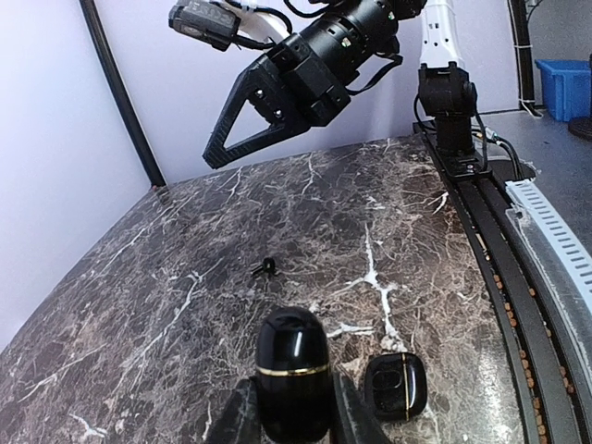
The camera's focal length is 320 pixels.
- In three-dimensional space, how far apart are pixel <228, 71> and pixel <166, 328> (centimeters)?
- That's roughly 60.3 cm.
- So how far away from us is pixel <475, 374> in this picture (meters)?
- The camera is 0.188 m from pixel <475, 374>.
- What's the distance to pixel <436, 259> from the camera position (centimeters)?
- Close to 30.3 cm.
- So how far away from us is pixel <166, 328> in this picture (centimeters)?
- It's about 33.2 cm away.
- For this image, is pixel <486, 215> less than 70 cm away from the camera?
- yes
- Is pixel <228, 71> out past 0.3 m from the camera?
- yes
